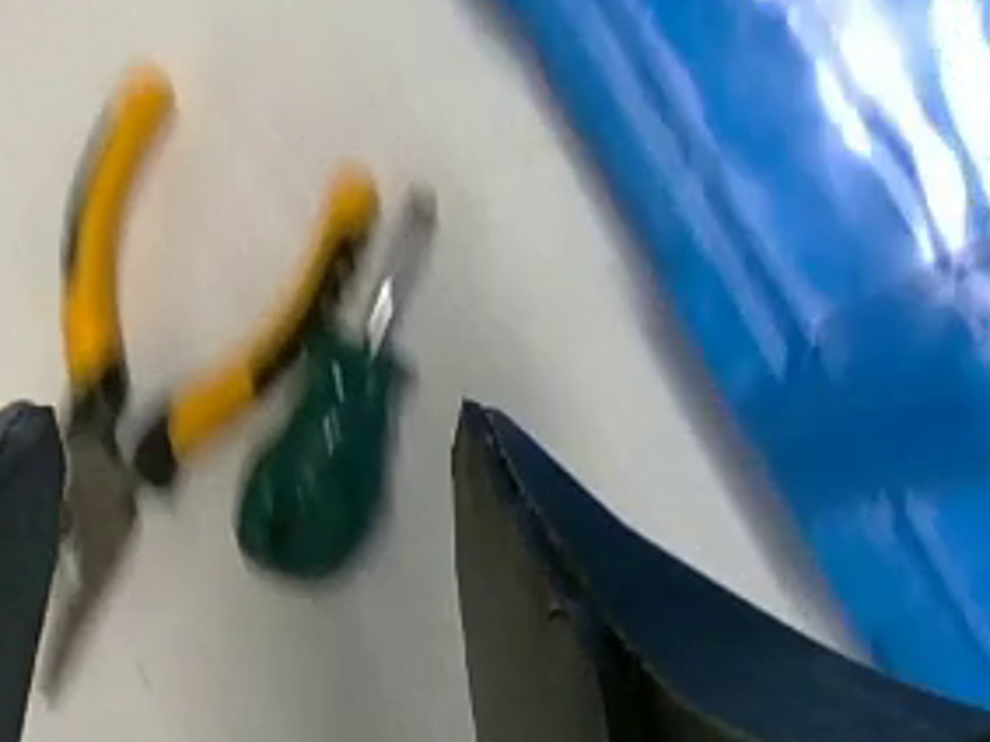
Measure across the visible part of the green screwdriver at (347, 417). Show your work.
True size ≈ 9.3 cm
Endpoints: (277, 573), (437, 219)
Size in pixels = √((437 - 277)² + (573 - 219)²) = 388 px
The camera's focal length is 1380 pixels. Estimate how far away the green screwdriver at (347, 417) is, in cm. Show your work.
Depth = focal length · true size / size in pixels = 1380 · 9.3 / 388 = 33.1 cm
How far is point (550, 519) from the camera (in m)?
0.108
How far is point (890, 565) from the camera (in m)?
0.257
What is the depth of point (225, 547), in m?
0.355
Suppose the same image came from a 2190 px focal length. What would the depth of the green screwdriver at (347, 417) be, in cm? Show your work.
Depth = focal length · true size / size in pixels = 2190 · 9.3 / 388 = 52.5 cm
